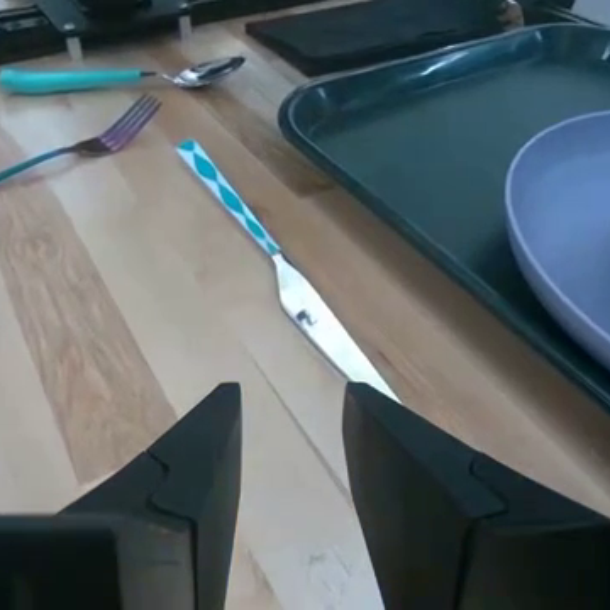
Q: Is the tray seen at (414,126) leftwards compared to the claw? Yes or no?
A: No
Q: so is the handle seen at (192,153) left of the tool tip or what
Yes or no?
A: Yes
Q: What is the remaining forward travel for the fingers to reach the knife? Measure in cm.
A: That'd be 16.0 cm.
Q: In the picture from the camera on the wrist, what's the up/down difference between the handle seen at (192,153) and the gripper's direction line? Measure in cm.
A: Target offset 2.5 cm up.
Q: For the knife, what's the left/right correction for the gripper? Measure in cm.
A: Close to 2.0 cm to the right.
